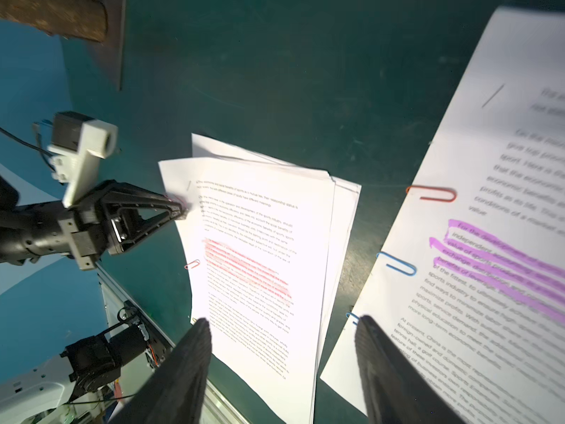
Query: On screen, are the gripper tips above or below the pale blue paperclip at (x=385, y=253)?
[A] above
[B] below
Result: B
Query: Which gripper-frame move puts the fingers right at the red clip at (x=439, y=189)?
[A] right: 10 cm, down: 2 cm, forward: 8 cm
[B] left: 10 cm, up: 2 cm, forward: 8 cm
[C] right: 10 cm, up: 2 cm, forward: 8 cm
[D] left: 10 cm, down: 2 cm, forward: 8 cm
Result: C
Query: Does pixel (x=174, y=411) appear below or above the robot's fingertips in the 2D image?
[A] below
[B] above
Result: A
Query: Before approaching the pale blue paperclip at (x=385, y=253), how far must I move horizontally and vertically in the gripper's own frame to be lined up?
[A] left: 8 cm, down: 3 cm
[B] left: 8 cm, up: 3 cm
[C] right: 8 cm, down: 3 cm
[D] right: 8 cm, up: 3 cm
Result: C
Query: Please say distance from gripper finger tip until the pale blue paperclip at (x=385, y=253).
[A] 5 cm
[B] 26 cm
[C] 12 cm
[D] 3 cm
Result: C
